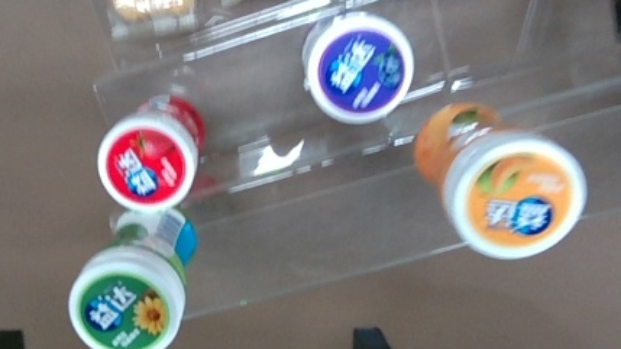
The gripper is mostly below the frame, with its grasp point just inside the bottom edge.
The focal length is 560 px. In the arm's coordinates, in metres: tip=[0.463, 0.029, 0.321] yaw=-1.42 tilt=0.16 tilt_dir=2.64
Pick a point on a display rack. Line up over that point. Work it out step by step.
Display rack: at (304, 200)
Spot straight below the gripper: (256, 108)
Gap right in the picture ≈ 0.041 m
Gap up in the picture ≈ -0.083 m
Picture right, in the arm's axes = (cos(yaw), sin(yaw)) = (cos(-1.42), sin(-1.42)) = (0.150, -0.989)
Picture up, in the arm's axes = (-sin(yaw), cos(yaw)) = (0.989, 0.150)
Move = gap right * picture right + gap up * picture up = 0.041 * (0.150, -0.989) + (-0.083) * (0.989, 0.150) = (-0.076, -0.053) m
New position = tip + move = (0.463, 0.029) + (-0.076, -0.053) = (0.387, -0.024) m
Length of the move = sqrt((-0.076)^2 + (-0.053)^2) = 0.093 m
Lined up before the move (within 0.02 m)? 0.093 >= 0.02, so no
